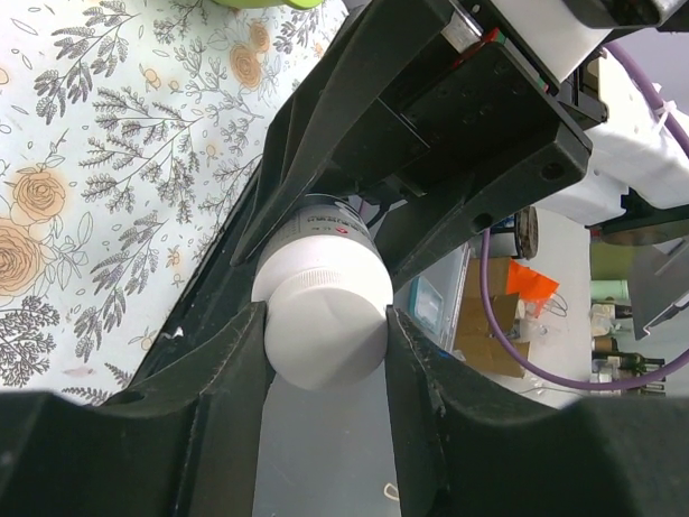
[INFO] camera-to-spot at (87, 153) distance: 27 cm
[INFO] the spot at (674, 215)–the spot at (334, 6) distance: 43 cm
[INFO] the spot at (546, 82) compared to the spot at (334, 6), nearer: The spot at (546, 82)
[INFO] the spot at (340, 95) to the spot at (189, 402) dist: 12 cm
